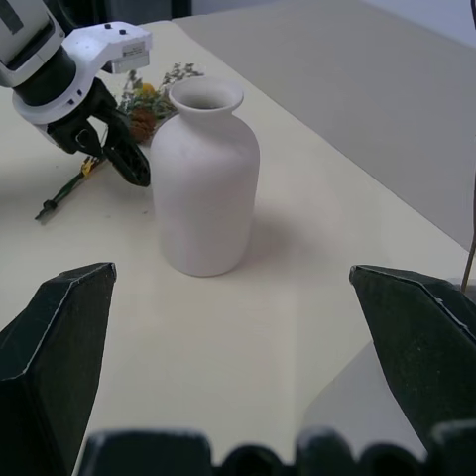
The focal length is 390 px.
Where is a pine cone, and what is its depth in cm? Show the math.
Location: (143, 119)
Endpoints: (143, 108), (143, 142)
Size in the image = 142 − 108 = 34 px
Actual size ≈ 3.7 cm
Distance from the camera = focal length × actual size ÷ size in the image = 390 × 3.7 ÷ 34 = 42.4 cm
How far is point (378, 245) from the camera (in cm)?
36.1
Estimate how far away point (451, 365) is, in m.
0.066
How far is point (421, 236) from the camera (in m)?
0.371
